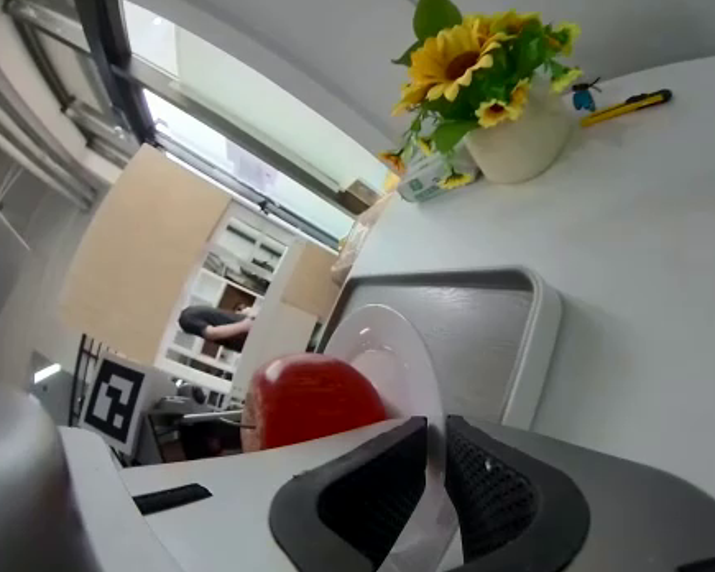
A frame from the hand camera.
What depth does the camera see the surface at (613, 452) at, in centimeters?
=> 6.6 cm
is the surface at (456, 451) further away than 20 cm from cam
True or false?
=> false
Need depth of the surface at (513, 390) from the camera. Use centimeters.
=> 10.8 cm
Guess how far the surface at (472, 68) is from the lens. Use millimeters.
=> 136 mm
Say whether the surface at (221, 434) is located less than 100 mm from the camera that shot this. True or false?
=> false
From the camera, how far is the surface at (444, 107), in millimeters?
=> 194 mm
